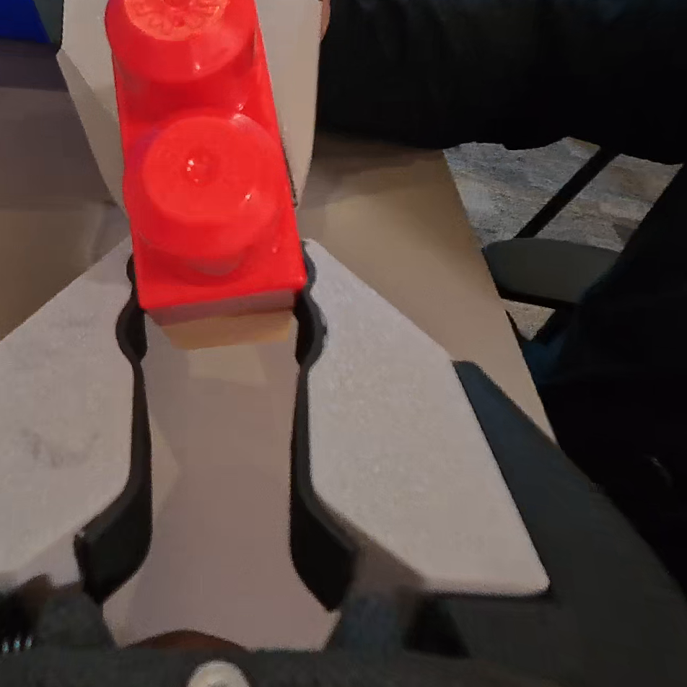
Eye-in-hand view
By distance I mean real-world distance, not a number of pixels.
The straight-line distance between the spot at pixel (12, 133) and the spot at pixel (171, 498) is 19.7 cm.
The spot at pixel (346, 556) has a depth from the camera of 7.3 cm.
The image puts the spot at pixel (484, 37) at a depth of 35.8 cm.
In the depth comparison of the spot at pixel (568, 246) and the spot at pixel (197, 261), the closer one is the spot at pixel (197, 261).
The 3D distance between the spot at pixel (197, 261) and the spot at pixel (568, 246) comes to 66.2 cm.
